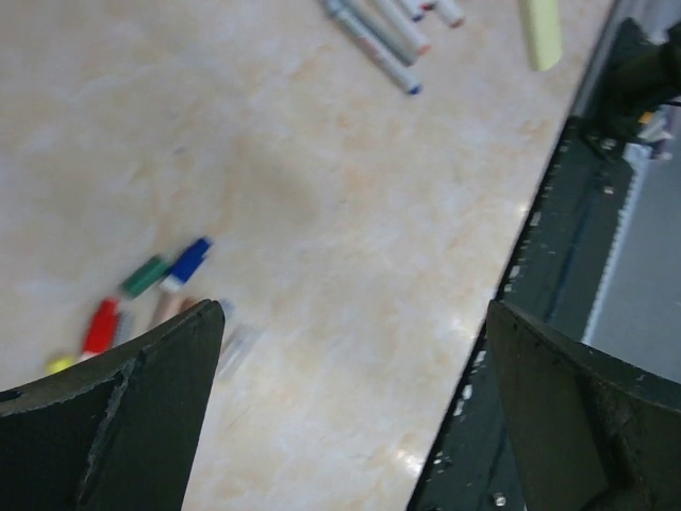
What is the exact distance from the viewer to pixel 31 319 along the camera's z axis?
0.268m

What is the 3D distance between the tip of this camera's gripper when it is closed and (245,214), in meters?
0.200

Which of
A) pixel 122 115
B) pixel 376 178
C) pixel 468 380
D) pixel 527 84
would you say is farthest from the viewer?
pixel 527 84

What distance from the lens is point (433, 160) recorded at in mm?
409

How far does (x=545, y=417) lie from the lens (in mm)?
102

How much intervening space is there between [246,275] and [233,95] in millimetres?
130

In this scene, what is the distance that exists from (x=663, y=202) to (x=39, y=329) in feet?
2.160

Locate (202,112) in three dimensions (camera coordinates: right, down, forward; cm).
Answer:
(-9.6, -10.0, 32.2)

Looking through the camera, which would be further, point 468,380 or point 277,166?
point 468,380

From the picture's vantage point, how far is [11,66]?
27.4 cm

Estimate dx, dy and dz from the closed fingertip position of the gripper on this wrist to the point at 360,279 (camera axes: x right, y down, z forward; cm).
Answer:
(1.2, 0.0, 21.7)

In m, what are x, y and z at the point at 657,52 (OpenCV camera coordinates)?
(0.336, -0.215, 0.473)

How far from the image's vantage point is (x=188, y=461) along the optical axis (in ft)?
0.398

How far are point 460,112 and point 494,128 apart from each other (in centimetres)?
4.4

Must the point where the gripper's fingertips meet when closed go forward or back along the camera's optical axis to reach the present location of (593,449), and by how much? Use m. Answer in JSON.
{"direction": "back", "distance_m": 0.069}

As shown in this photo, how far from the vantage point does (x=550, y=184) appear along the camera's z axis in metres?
0.470

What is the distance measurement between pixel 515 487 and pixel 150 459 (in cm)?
40.4

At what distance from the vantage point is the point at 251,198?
333mm

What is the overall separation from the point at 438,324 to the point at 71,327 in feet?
0.899

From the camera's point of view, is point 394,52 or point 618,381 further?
point 394,52

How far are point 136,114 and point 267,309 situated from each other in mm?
157

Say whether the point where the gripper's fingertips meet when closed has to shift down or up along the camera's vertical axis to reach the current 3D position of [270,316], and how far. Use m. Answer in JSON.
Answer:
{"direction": "down", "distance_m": 0.025}

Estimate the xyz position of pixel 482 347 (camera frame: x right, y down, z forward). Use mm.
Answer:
(130, 84, 417)

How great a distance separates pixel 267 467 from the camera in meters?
0.321

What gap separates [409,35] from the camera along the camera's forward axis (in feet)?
1.327

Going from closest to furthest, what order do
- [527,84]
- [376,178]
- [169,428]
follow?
[169,428], [376,178], [527,84]
